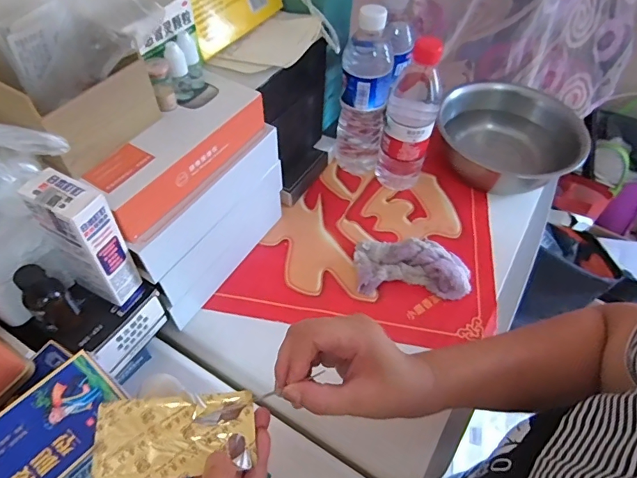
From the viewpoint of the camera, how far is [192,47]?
402 millimetres

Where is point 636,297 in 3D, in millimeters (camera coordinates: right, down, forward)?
(876, 162, 1172)

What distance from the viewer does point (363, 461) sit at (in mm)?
414

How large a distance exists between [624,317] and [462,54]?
17.04 inches

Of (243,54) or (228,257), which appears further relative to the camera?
(228,257)

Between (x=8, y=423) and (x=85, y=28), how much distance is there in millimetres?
308

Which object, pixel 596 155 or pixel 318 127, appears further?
pixel 596 155

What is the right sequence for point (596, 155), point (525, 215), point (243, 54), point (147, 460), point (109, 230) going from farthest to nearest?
point (596, 155), point (525, 215), point (243, 54), point (109, 230), point (147, 460)

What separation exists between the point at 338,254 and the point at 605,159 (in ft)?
3.422

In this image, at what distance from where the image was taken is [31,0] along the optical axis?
34.4cm

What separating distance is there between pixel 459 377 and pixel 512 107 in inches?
19.26

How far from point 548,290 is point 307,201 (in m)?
0.706

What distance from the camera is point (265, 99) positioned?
1.481 feet

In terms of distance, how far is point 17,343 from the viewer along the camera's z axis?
1.159 feet

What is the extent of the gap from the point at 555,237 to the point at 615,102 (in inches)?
25.63

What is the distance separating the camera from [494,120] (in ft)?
2.180

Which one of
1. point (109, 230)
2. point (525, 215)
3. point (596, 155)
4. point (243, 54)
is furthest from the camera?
point (596, 155)

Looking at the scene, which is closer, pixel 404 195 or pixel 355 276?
pixel 355 276

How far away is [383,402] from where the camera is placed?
0.307 meters

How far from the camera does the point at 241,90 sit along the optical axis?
1.420 feet

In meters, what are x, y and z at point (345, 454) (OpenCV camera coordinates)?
(0.027, 0.211, 0.416)

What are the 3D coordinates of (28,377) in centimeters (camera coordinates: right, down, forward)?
(-22.5, 10.7, 33.0)

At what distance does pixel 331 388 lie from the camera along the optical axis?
0.302 metres
